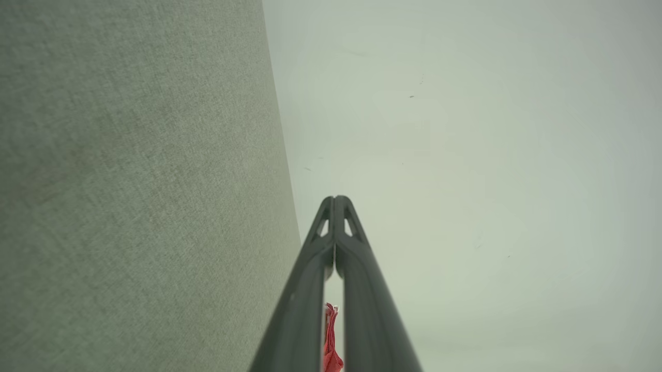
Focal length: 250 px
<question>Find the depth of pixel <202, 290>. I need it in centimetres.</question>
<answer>Looking through the camera, pixel <202, 290> is about 21.9 centimetres away.</answer>
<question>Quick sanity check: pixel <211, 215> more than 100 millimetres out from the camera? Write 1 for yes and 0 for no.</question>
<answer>1</answer>
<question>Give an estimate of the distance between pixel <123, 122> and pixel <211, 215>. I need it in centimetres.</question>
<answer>Measured in 3D, the distance from pixel <123, 122> to pixel <211, 215> is 10.9 centimetres.</answer>
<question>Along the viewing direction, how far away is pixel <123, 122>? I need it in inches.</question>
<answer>From the lens, pixel <123, 122> is about 5.6 inches away.</answer>
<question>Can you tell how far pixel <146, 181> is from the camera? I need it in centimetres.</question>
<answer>The estimated depth of pixel <146, 181> from the camera is 16.0 centimetres.</answer>
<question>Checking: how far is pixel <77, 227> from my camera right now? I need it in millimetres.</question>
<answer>Pixel <77, 227> is at a depth of 120 millimetres.</answer>
